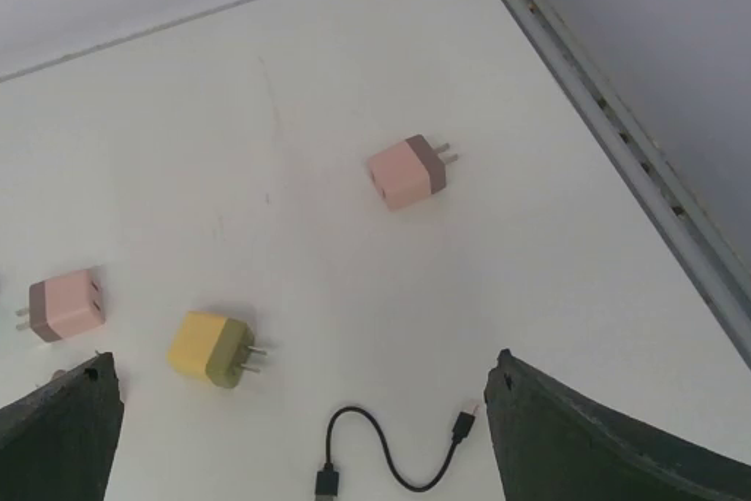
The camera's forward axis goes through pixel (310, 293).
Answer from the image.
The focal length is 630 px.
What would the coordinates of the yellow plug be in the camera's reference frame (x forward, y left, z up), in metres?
(0.401, 0.062, -0.033)
